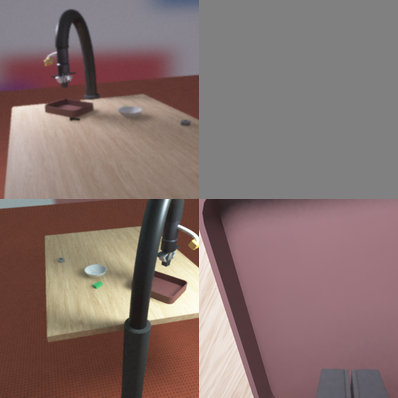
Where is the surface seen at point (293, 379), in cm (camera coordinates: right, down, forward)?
(-0.4, 6.7, 27.1)

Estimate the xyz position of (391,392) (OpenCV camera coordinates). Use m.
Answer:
(0.079, 0.080, 0.270)

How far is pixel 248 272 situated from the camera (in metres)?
0.232

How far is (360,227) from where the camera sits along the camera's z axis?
211 mm

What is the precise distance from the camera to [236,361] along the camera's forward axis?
0.270 m

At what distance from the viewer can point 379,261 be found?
220 millimetres

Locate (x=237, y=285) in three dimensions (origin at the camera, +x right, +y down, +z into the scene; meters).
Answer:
(-0.042, -0.009, 0.229)

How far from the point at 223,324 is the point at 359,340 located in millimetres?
106

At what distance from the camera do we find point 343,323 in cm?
24.4

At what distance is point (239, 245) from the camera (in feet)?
0.732

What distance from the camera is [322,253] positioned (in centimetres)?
22.1

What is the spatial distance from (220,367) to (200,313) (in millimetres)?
51

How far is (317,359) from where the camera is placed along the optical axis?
0.854 ft

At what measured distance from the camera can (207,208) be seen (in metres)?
0.193
